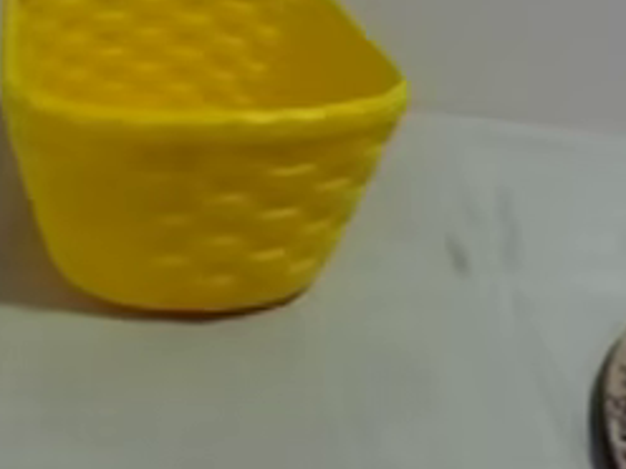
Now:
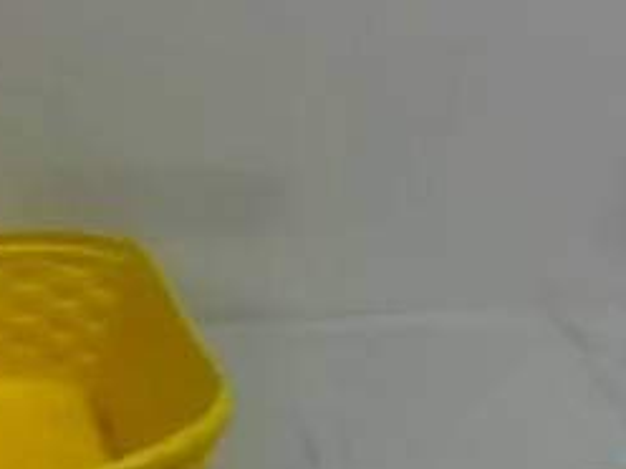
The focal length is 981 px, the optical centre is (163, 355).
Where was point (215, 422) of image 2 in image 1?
[397, 102]
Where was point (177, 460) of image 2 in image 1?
[354, 127]
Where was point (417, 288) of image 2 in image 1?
[579, 103]
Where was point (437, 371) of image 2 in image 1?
[598, 177]
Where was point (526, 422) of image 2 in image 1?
out of view
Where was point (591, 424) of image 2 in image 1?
out of view
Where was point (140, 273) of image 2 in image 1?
[313, 6]
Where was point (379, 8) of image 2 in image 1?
out of view
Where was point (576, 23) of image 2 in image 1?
out of view
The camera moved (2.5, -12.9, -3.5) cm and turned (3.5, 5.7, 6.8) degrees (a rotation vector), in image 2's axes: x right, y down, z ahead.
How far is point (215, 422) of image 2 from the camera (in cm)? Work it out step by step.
In image 1: (397, 102)
Lens distortion: too large to triangulate
Estimated depth ≈ 47.0 cm
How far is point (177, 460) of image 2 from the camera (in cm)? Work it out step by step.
In image 1: (354, 127)
Lens distortion: too large to triangulate
Estimated depth ≈ 45.9 cm
